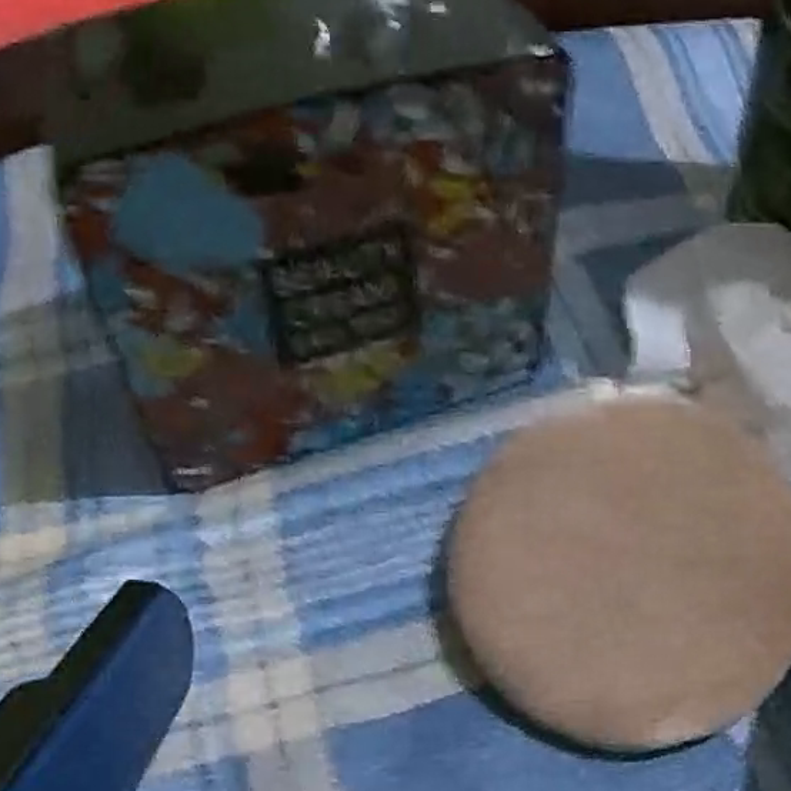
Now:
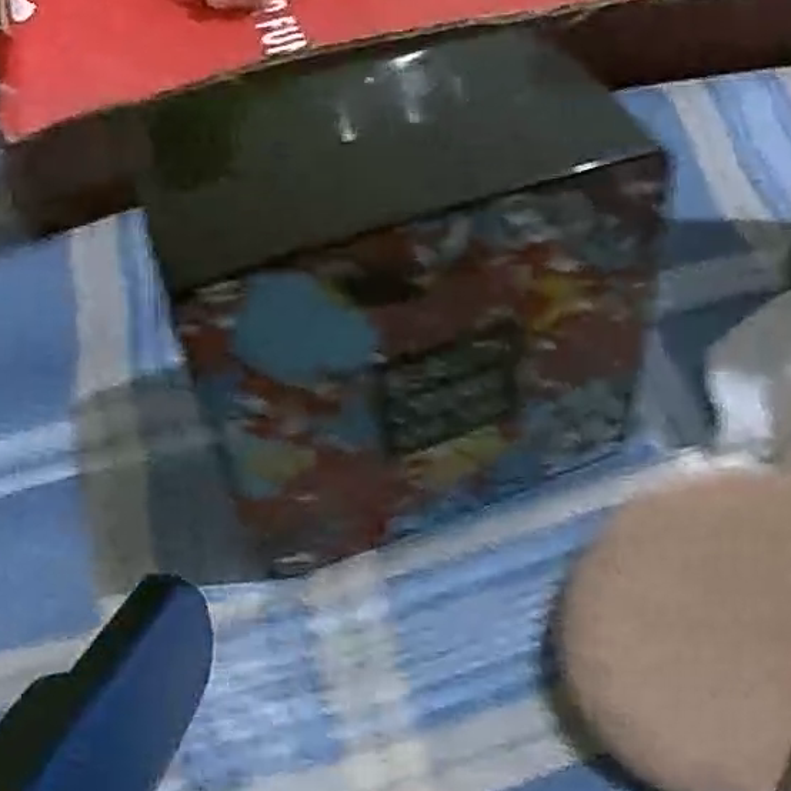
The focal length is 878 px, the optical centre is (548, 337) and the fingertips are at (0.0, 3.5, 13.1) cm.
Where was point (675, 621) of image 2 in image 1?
[574, 551]
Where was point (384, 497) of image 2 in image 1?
[281, 409]
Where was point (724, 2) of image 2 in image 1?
out of view
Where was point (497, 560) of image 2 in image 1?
[394, 479]
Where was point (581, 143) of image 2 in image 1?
[481, 38]
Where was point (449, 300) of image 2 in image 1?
[336, 194]
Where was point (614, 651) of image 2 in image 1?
[509, 579]
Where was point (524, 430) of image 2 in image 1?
[425, 346]
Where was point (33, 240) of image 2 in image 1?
out of view
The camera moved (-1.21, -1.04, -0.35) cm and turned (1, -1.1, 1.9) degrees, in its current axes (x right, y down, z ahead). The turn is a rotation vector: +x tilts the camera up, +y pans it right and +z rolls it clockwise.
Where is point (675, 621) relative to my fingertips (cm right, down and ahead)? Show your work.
Same point in image 1: (574, 551)
Lens distortion: small
Without the rotation = (574, 551) rotated by (-1, 1.1, -1.9) degrees = (598, 566)
Disparity in x = 598 - 675 = -77 px
Pixels from centre = 598 - 548 = 50 px
Depth = (focal length × move right - pixels from centre × move ahead) / disparity = (878 × (-1.21) - 50 × (-0.35)) / (-77) = (-1062.38 - (-17.5)) / (-77) = -1044.88 / (-77) = 13.6 cm
Right of the camera ≈ 2.0 cm
Down from the camera ≈ 4.6 cm
Offset = (right, down, depth) - fingertips = (2.0, 4.6, 13.6) - (0.0, 3.5, 13.1) = (2.0, 1.1, 0.5) cm
Between the fingers? maybe
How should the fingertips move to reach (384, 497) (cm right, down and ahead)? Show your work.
Same point in image 1: (281, 409)
Lens distortion: small
Without the rotation = (281, 409) rotated by (-1, 1.1, -1.9) degrees = (302, 433)
Disparity in x = 302 - 384 = -82 px
Pixels from centre = 302 - 548 = -246 px
Depth = (focal length × move right - pixels from centre × move ahead) / disparity = (878 × (-1.21) - (-246) × (-0.35)) / (-82) = (-1062.38 - 86.1) / (-82) = -1148.48 / (-82) = 14.0 cm
Right of the camera = (x - centre x) × depth / focal length = (384 - 548) × 14.0 / 878 = -2.6 cm
Down from the camera = (y - centre y) × depth / focal length = (497 - 337) × 14.0 / 878 = 2.6 cm
Offset = (right, down, depth) - fingertips = (-2.6, 2.6, 14.0) - (0.0, 3.5, 13.1) = (-2.6, -0.9, 0.9) cm
Between the fingers? maybe
